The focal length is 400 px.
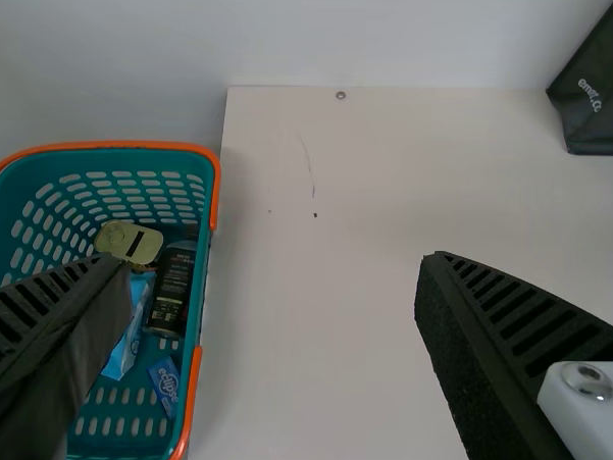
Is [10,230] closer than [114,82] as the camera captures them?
Yes

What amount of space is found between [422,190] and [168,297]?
364mm

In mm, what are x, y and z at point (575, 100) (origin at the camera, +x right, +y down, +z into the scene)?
(373, -179, 549)

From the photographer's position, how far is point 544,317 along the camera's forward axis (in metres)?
0.082

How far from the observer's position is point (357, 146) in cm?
54.9

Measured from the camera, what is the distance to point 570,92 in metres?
0.561

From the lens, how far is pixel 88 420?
517 millimetres

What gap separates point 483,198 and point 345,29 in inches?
11.19

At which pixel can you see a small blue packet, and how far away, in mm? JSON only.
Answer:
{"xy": [165, 382], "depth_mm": 518}

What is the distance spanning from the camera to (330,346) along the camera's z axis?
1.408 ft

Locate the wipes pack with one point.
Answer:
[133,325]

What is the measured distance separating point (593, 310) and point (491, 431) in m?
0.484

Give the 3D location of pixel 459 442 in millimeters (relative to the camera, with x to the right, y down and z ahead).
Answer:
(150, 208, 390)

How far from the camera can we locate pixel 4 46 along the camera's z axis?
1.718 feet

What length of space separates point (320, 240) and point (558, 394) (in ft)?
1.390

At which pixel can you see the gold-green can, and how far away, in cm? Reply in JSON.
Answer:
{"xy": [131, 243], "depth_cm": 58.3}

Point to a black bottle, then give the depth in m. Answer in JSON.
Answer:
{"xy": [174, 287], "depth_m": 0.533}

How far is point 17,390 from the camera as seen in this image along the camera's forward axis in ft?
0.218

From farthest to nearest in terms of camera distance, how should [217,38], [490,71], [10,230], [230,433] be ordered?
[490,71], [217,38], [10,230], [230,433]

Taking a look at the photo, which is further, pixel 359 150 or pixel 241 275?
pixel 359 150

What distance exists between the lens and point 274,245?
18.94 inches
